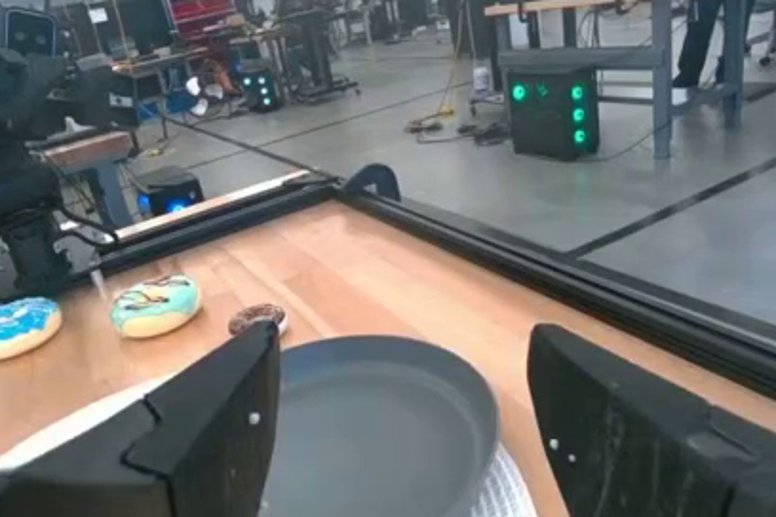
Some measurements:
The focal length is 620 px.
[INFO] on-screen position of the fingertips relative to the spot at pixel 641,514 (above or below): Above.
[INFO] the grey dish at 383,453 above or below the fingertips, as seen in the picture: Below.
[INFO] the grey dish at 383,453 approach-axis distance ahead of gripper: 192 mm.
